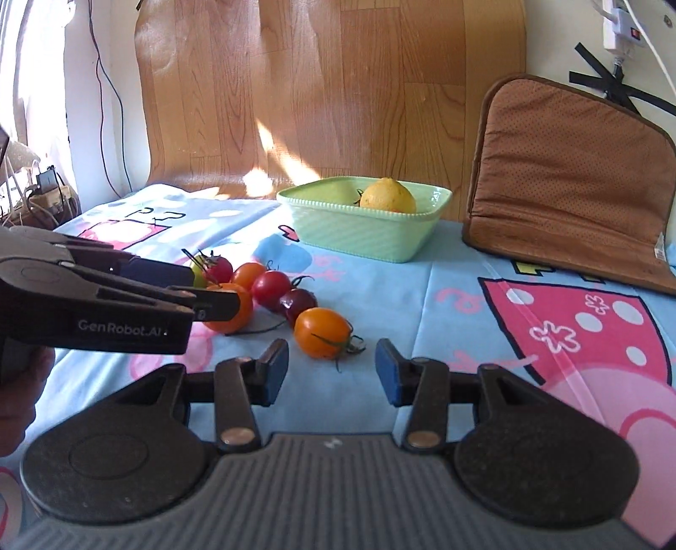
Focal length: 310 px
Prompt: The point at column 582, row 243 is how far from the camera? A rough figure will do. Answer in a sentence.
Response: Measured from the camera, the point at column 582, row 243 is 13 inches away.

Prompt: Can you tell if the point at column 131, row 160 is closer to the camera than the point at column 544, row 366?
Response: no

Prompt: What's nearer the camera in this picture, the point at column 120, row 73 or the point at column 183, row 344? Answer in a sentence.
Response: Comparing the point at column 120, row 73 and the point at column 183, row 344, the smaller distance from the camera belongs to the point at column 183, row 344.

Prompt: please estimate depth for the point at column 90, row 171
A rough figure will do. Answer in a sentence.
Response: Seen from the camera, the point at column 90, row 171 lies at a depth of 23 inches.

Prompt: What's the depth of the point at column 361, row 310 in this frame? A rough figure will do. Answer in a sentence.
Response: The point at column 361, row 310 is at a depth of 9 inches.

